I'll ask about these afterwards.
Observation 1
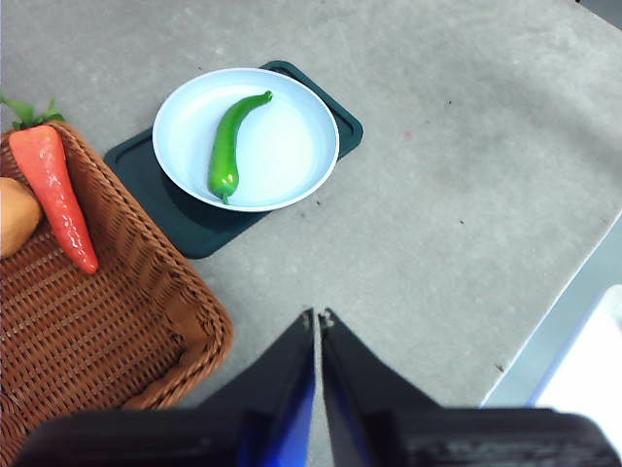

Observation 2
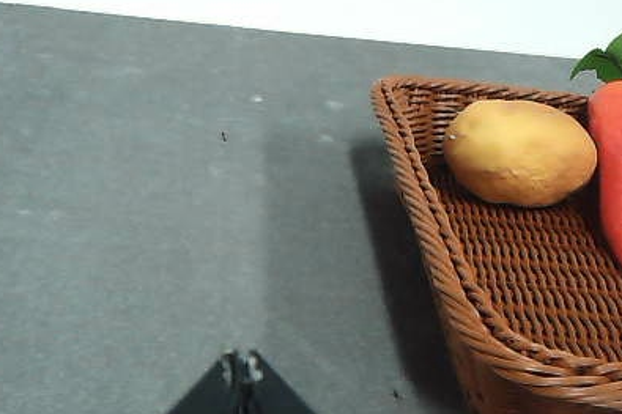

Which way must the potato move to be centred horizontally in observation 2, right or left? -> left
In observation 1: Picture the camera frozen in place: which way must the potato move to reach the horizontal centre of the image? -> right
